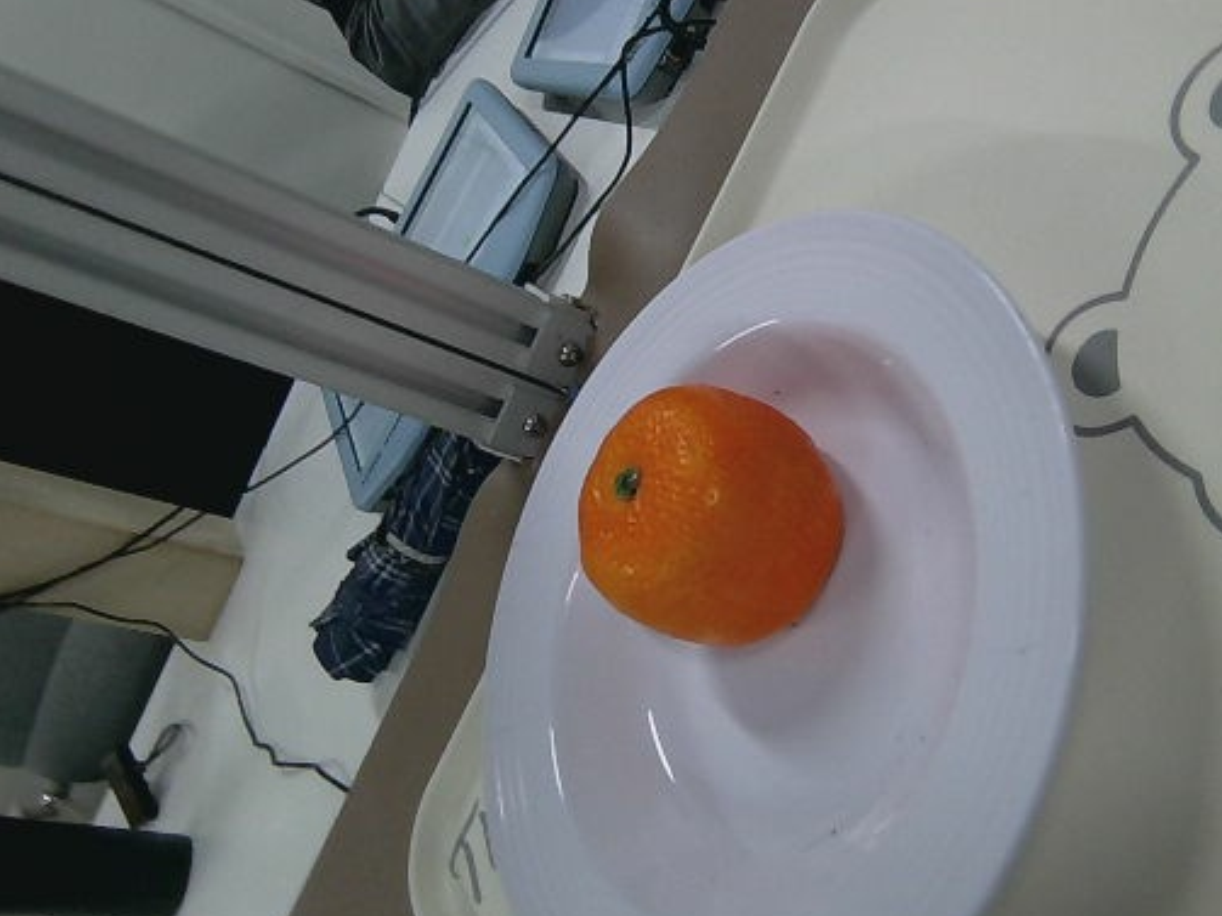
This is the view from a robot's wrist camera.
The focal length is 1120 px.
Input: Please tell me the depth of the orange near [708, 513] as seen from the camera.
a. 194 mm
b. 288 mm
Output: b
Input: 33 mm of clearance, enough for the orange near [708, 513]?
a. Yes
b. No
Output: b
